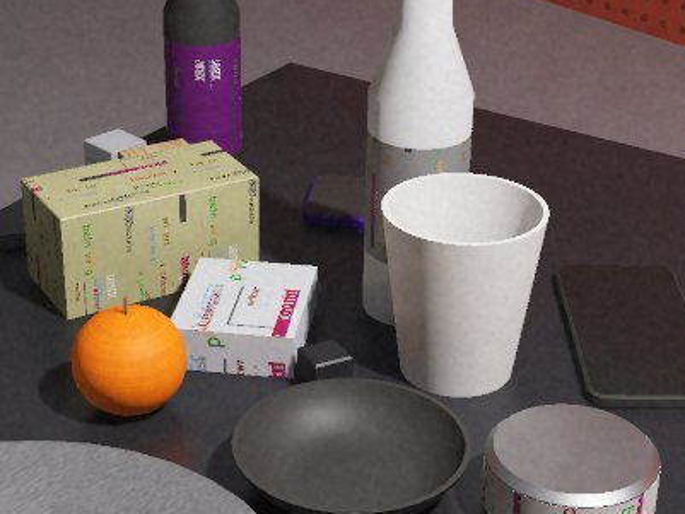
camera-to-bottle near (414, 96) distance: 855 mm
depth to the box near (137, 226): 918 mm
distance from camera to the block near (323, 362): 839 mm
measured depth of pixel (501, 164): 1133 mm
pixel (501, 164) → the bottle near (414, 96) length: 289 mm
